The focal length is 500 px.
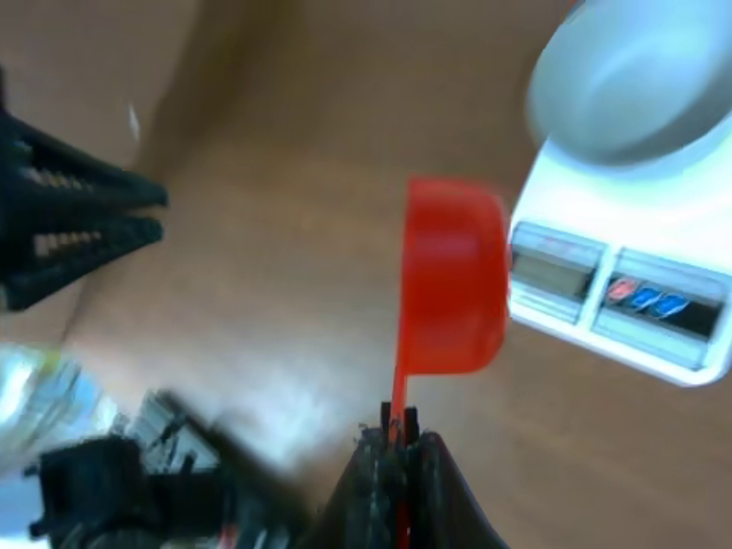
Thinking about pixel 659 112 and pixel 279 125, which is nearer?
pixel 659 112

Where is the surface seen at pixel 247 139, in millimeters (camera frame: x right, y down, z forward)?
(-153, -177, 664)

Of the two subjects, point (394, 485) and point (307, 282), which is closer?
point (394, 485)

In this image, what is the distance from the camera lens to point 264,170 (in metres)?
0.617

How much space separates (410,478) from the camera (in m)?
0.079

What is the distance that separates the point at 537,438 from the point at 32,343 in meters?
0.844

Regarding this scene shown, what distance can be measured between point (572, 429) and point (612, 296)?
8.9 centimetres

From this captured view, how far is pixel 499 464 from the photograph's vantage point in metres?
0.331

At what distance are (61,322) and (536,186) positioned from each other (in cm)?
83.1

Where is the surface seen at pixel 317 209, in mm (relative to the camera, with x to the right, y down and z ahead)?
(-49, -69, 531)

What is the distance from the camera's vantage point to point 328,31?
2.009 ft

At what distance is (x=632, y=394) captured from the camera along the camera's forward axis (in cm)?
28.8

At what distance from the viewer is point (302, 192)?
1.820 feet

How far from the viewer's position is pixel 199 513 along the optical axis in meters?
0.421

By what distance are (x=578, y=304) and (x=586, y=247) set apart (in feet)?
0.122

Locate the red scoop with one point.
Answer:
(452,298)

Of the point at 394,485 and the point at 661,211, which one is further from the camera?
the point at 661,211

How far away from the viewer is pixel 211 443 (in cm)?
52.5
